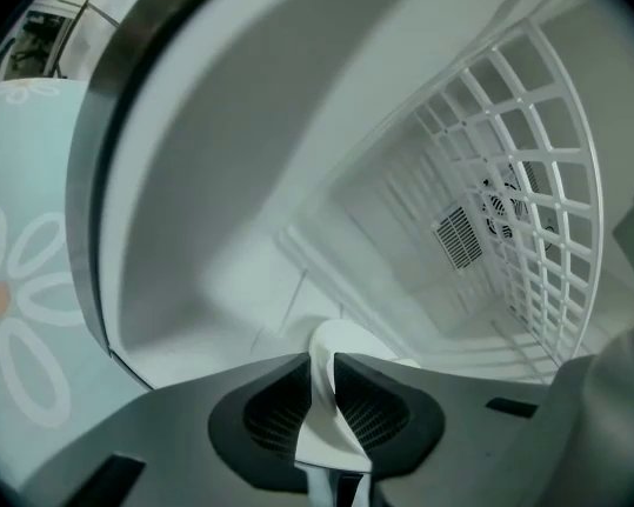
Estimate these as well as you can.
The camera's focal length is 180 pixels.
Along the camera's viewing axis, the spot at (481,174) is 0.16 m out.
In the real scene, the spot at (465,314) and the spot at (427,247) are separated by 0.15 m, point to point.
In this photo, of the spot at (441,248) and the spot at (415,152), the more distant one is the spot at (441,248).
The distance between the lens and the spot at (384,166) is 0.18 m.
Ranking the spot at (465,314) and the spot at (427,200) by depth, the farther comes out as the spot at (465,314).
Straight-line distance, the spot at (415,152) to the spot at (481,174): 0.10 m.
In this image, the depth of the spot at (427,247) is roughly 0.21 m.
